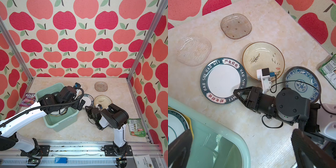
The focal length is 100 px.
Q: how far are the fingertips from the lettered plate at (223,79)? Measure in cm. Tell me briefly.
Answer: The gap is 33.8 centimetres.
